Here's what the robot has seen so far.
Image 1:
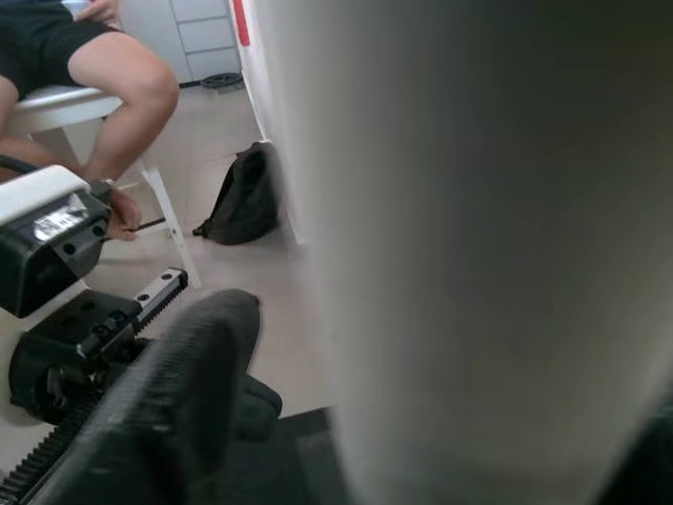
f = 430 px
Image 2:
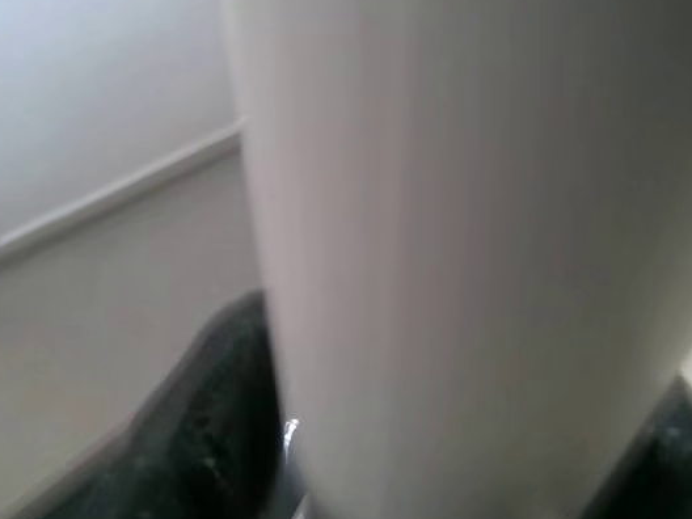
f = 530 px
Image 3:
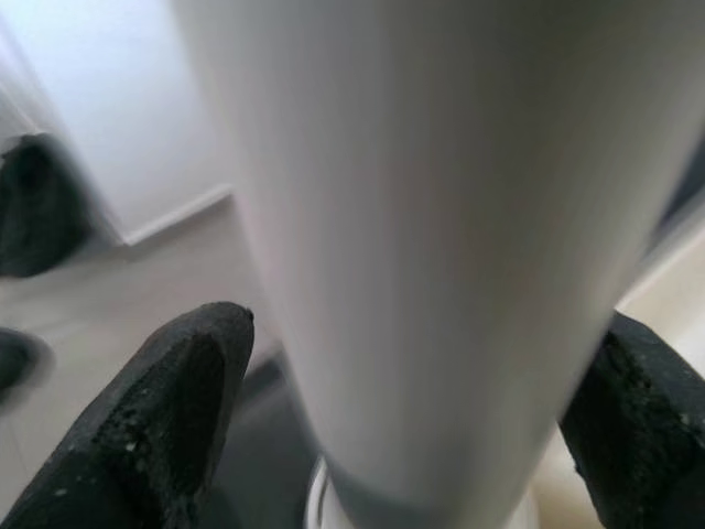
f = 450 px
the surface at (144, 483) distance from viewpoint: 2.4 in
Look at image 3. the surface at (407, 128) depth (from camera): 1.4 in
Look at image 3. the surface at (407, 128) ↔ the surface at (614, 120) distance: 0.7 in
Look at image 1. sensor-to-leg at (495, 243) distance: 2.1 in
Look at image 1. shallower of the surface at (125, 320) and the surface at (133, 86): the surface at (125, 320)
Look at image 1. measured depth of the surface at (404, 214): 2.0 in
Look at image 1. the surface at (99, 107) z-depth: 36.2 in
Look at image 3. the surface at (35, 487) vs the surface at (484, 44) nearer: the surface at (484, 44)
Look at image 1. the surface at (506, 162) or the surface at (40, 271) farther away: the surface at (40, 271)
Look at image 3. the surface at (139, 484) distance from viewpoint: 2.4 in
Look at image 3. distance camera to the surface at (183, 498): 2.6 in
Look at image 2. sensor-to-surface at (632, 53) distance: 1.5 in
